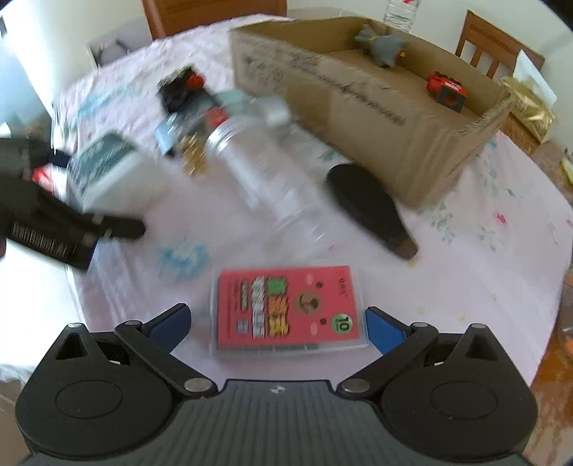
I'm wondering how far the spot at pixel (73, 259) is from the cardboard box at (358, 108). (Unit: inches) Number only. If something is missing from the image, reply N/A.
7.7
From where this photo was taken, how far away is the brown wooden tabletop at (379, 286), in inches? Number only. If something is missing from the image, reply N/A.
N/A
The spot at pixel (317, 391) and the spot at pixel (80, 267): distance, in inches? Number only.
4.8
